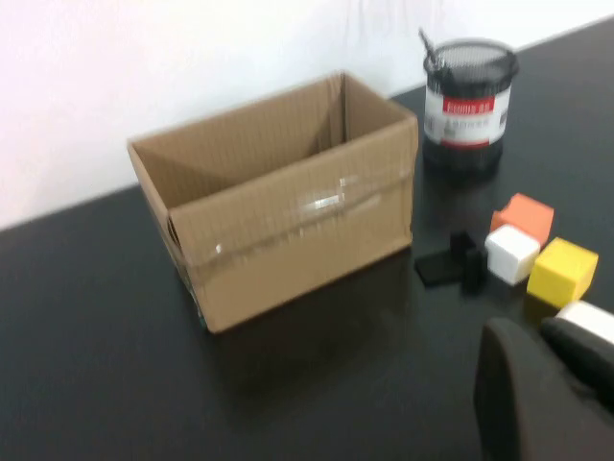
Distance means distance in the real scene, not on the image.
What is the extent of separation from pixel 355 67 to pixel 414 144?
0.27m

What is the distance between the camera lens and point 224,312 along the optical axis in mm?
457

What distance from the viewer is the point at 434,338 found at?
17.22 inches

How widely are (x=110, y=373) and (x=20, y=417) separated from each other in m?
0.07

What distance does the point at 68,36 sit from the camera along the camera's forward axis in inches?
21.06

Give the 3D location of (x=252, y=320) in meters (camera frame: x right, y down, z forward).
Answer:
(-0.041, 0.062, 0.473)

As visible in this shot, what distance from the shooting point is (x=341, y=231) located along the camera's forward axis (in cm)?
46.2

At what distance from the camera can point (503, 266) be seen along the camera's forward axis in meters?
0.46

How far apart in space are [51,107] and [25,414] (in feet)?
0.96

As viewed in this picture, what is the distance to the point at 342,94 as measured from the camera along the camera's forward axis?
19.91 inches

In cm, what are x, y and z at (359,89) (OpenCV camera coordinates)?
(4.6, -12.7, 48.1)

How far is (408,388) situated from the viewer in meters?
0.41

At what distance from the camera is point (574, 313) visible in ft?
1.35

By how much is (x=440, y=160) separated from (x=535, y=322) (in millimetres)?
215

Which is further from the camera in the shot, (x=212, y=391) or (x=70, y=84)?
(x=70, y=84)

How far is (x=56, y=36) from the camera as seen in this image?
0.53 metres

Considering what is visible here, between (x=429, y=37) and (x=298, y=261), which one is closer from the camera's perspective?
(x=298, y=261)

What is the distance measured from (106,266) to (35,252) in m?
0.09

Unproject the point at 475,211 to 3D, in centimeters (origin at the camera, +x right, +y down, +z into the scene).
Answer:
(15.7, -2.9, 53.4)

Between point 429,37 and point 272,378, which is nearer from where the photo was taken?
point 272,378

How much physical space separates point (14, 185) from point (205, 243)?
301 millimetres
